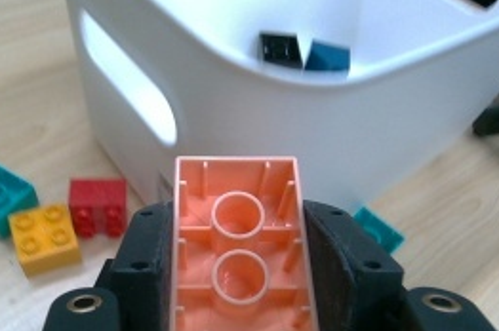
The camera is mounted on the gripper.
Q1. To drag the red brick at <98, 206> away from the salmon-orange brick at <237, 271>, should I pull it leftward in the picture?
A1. yes

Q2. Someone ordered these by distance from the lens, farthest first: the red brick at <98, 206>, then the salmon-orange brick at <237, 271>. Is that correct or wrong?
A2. correct

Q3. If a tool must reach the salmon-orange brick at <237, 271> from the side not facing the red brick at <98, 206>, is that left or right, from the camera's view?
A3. right

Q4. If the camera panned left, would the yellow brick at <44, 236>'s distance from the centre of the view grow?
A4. no

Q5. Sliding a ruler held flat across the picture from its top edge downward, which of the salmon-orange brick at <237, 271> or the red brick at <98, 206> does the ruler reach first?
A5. the red brick

